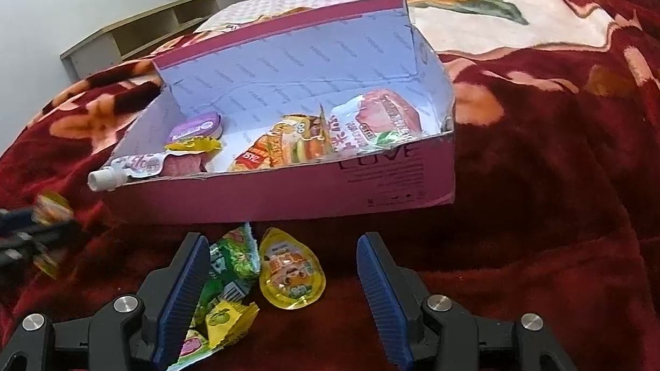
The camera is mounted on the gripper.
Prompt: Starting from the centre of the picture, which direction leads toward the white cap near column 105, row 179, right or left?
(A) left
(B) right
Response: (A) left

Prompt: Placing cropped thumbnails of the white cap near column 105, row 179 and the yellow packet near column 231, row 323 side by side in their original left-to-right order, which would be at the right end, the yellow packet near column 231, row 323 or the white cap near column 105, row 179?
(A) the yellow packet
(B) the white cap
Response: (A) the yellow packet

